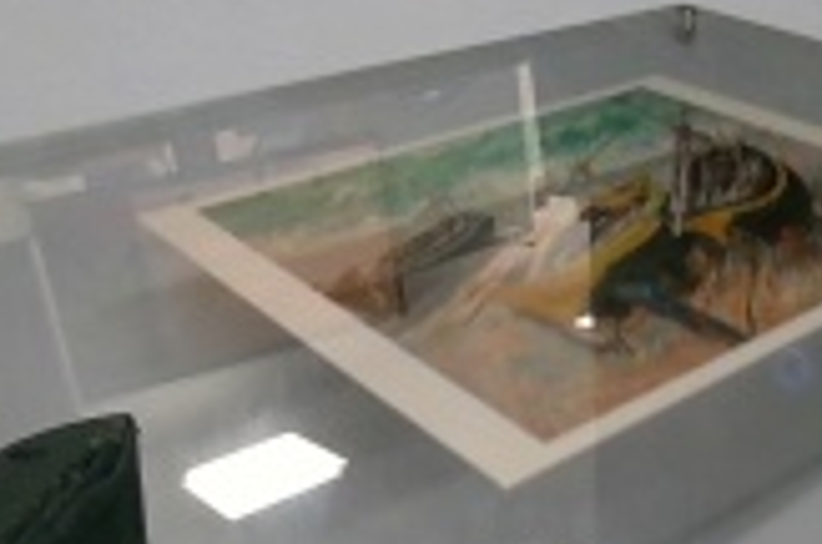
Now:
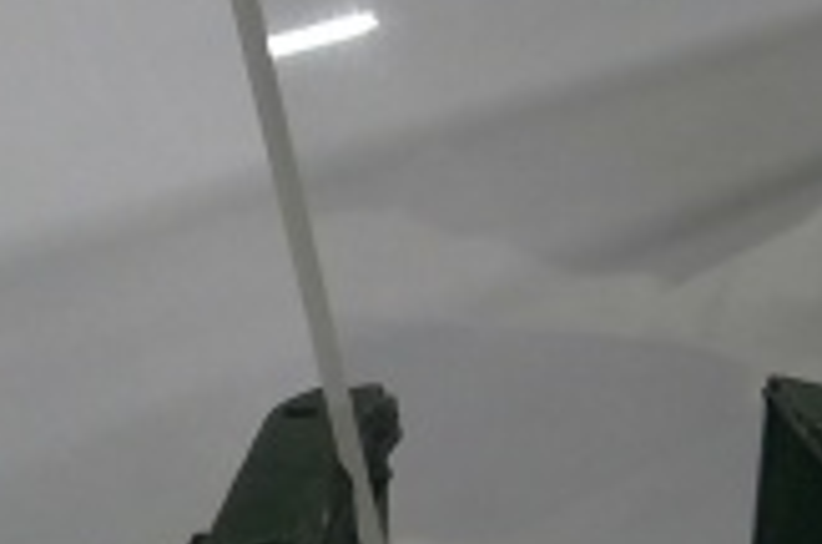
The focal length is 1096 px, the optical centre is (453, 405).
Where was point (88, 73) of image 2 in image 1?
out of view
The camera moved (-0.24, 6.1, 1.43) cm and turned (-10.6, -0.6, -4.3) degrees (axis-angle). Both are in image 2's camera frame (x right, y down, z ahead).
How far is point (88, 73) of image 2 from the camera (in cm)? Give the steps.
In image 1: out of view, so can't triangulate
Depth ~ 18.7 cm
